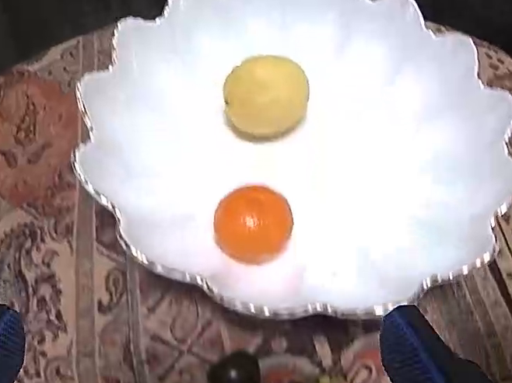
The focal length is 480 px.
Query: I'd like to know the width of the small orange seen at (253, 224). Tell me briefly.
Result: My estimate is 4.4 centimeters.
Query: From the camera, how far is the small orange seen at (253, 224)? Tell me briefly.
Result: Approximately 26.3 centimeters.
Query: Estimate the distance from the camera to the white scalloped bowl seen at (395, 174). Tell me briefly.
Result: Approximately 31.6 centimeters.
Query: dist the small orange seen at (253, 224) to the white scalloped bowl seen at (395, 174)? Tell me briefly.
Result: My estimate is 12.3 centimeters.
